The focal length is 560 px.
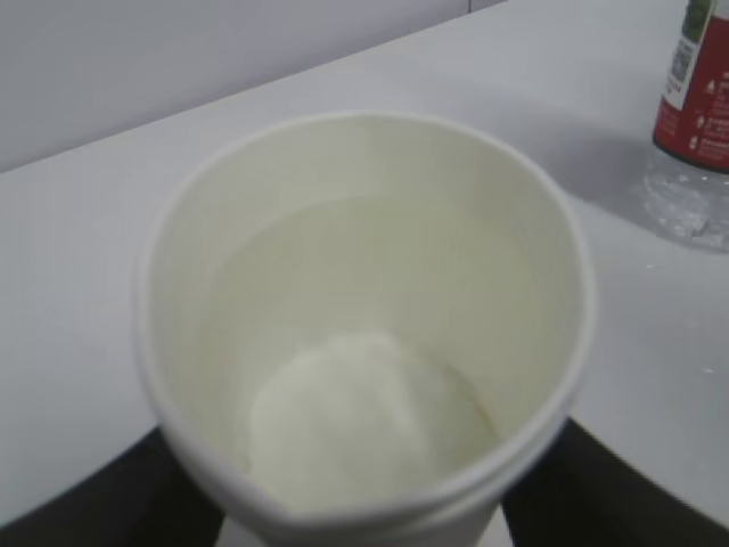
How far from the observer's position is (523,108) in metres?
0.318

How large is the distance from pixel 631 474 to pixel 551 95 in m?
0.285

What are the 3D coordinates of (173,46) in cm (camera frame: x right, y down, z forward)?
(-12.3, -13.5, 36.5)

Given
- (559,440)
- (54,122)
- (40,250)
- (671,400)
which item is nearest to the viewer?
(559,440)

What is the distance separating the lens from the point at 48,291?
22.6 centimetres

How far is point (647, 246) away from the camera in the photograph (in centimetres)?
22.3

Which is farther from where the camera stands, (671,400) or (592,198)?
(592,198)

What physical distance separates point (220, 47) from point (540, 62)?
0.214m

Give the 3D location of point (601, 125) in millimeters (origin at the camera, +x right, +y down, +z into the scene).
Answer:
(126, -68, 298)

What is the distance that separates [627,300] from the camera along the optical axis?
201 millimetres

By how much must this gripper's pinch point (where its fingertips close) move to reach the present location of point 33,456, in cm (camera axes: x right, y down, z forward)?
(-10.0, 2.8, 4.8)

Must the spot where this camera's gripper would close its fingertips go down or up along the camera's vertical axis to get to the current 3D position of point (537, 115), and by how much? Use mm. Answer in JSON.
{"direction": "up", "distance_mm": 109}

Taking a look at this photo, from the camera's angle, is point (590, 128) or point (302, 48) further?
point (302, 48)

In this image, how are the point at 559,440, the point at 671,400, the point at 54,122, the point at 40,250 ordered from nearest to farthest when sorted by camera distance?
the point at 559,440 < the point at 671,400 < the point at 40,250 < the point at 54,122

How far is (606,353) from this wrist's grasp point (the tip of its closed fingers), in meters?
0.098

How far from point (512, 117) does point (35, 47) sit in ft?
0.884

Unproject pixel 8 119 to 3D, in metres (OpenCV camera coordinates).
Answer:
(-0.203, -0.078, 0.324)

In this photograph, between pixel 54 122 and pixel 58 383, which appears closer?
pixel 58 383

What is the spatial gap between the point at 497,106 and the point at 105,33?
0.772 ft

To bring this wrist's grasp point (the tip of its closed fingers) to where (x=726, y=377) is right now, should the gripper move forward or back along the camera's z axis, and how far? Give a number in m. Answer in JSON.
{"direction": "forward", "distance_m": 0.052}

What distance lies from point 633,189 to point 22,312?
0.855 feet

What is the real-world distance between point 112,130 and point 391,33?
235mm

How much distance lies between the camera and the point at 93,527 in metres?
0.067

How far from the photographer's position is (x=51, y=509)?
72mm

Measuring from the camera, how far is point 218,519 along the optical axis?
0.338 feet

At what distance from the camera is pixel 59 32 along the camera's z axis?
1.055ft

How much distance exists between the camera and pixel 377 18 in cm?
45.1
